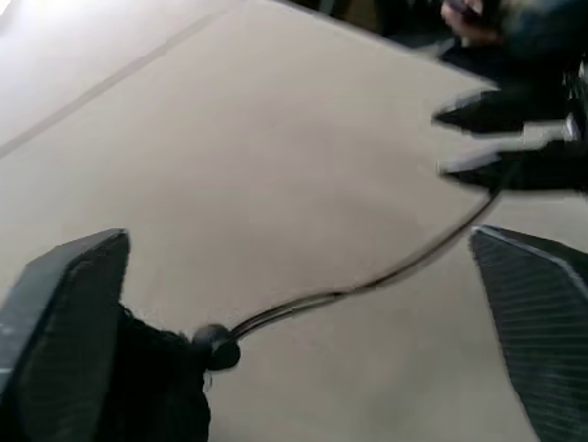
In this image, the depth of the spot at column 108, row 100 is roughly 0.330 meters.
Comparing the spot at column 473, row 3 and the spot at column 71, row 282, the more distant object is the spot at column 473, row 3.
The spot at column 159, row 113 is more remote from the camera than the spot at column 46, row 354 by 0.273 meters.
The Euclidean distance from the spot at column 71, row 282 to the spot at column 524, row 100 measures 0.262 meters.
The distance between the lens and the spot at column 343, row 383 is 0.220 meters.
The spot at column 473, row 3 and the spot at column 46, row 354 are 0.964 meters apart.
